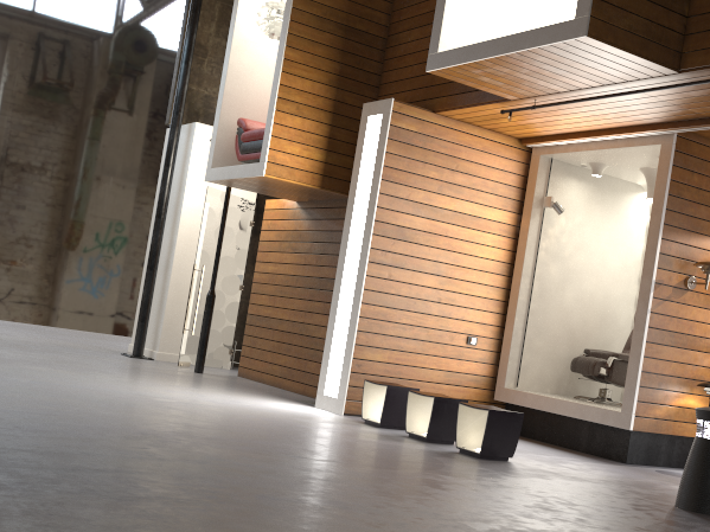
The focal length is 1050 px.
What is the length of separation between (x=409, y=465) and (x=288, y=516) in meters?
2.48

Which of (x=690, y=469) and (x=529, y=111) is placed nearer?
(x=690, y=469)

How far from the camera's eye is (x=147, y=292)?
14.1 m

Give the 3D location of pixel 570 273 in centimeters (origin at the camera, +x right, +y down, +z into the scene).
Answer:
(231, 7, 1112)

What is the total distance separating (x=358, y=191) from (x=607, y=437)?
3.40 meters

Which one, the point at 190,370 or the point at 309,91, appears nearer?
the point at 309,91

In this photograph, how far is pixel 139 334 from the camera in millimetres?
14089

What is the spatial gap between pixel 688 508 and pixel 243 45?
7.73 meters

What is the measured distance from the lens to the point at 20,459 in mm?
5076

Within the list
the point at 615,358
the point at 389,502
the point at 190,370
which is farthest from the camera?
the point at 190,370

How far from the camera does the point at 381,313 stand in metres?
10.2

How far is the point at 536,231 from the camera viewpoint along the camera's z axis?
10.9 meters

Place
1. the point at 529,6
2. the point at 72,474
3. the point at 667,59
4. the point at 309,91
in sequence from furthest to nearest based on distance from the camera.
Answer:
the point at 309,91 > the point at 529,6 > the point at 667,59 > the point at 72,474

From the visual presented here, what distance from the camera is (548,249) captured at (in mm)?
10952

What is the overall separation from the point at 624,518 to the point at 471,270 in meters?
4.97

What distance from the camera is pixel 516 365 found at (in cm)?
1079

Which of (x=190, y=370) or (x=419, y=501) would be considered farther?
(x=190, y=370)

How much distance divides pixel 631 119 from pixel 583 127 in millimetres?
718

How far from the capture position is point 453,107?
399 inches

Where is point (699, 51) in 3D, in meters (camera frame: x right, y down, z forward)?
(2.48, -1.55, 7.43)

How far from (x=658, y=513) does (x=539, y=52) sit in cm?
344

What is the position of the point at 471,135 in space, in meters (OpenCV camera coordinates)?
(1.18, -1.32, 10.64)

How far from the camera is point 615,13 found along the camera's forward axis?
286 inches
